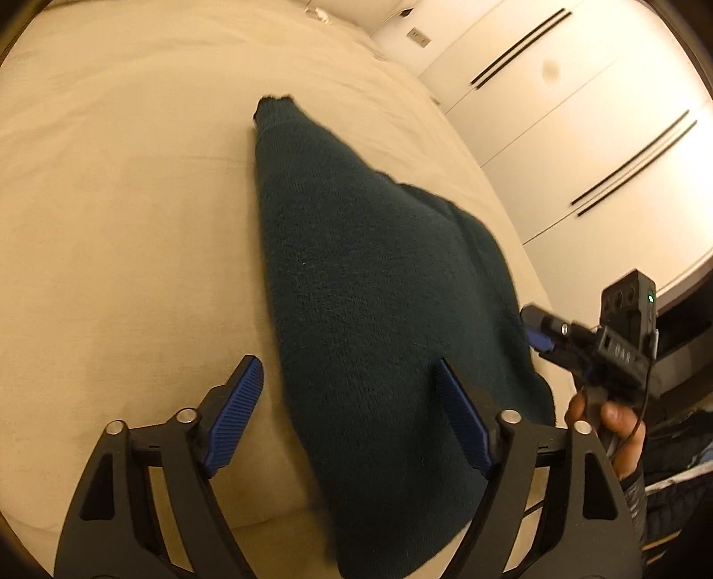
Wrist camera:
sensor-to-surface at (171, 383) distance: 4.5 inches
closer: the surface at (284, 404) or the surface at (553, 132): The surface at (284, 404)
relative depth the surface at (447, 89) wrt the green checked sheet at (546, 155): Not in this picture
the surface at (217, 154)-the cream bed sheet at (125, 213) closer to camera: The cream bed sheet at (125, 213)
